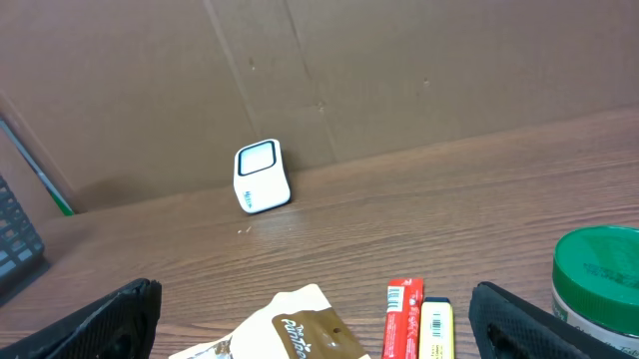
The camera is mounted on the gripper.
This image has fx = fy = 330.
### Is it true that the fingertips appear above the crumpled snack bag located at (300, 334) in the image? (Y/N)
Y

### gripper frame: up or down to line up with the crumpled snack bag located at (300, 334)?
down

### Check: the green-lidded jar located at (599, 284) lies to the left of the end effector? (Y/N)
N

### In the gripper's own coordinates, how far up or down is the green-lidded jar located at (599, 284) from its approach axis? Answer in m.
down: 0.053 meters

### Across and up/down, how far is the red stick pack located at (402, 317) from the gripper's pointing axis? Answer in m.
right: 0.073 meters / down: 0.154 meters

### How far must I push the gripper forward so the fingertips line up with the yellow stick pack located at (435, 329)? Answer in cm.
~11.2 centimeters

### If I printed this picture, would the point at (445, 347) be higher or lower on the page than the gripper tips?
lower

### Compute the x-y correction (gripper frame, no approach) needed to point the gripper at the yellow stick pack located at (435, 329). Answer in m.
right: 0.094 meters / down: 0.145 meters

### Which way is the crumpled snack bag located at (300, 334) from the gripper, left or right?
left

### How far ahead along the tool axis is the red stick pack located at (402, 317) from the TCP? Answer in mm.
~132 millimeters

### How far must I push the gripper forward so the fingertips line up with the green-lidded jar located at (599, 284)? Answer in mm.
~63 millimeters

